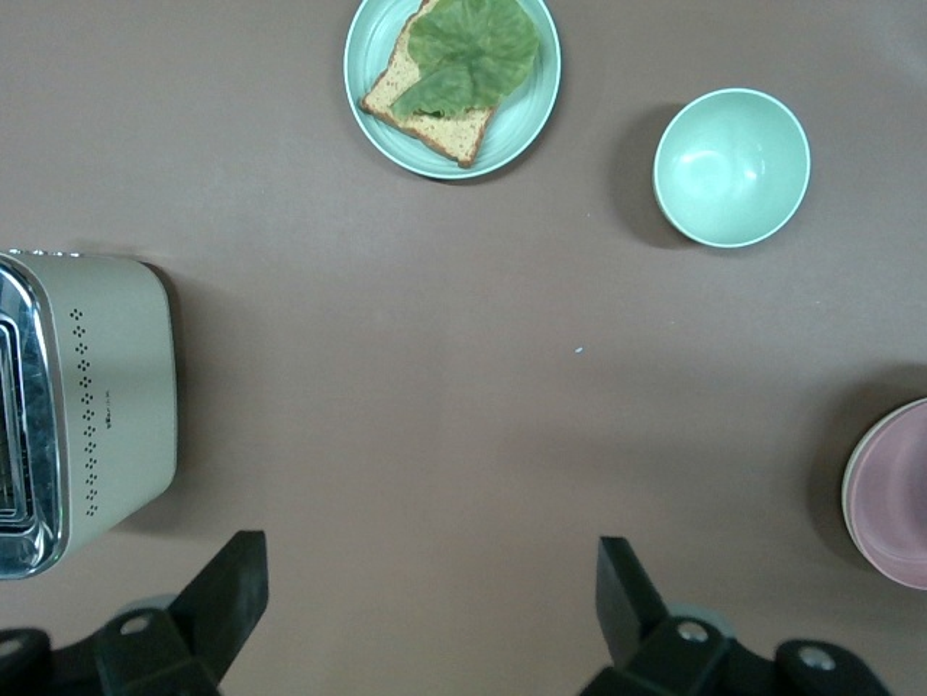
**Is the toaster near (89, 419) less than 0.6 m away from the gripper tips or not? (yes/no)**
Yes.

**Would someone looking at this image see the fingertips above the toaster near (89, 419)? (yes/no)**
No.

